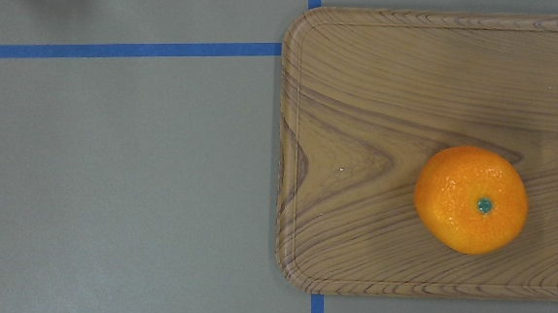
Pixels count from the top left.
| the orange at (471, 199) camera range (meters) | 0.29 |
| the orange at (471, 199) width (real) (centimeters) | 7 |
